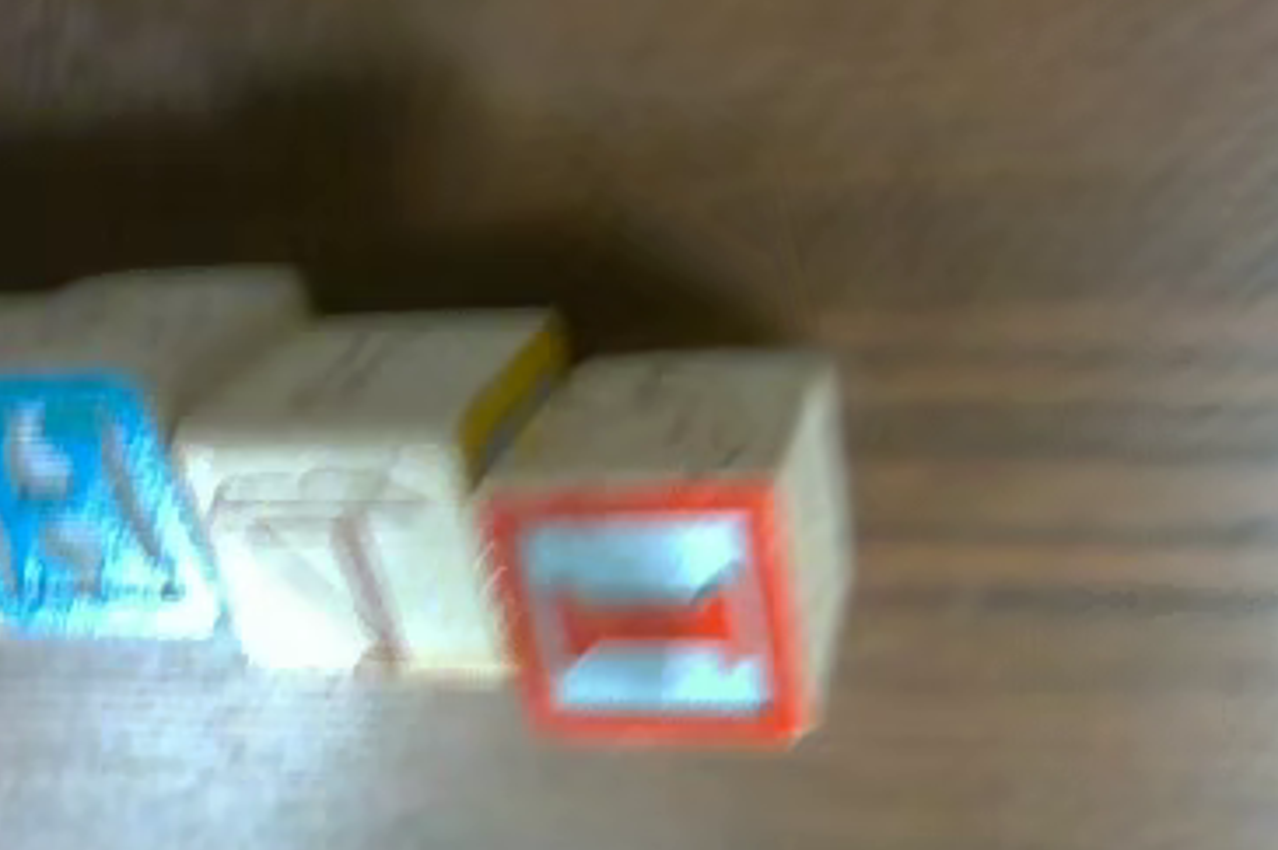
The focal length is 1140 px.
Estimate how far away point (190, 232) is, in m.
0.132
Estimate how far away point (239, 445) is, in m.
0.109
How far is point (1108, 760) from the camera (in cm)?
14.6
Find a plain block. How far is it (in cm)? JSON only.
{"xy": [341, 445], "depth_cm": 10.7}
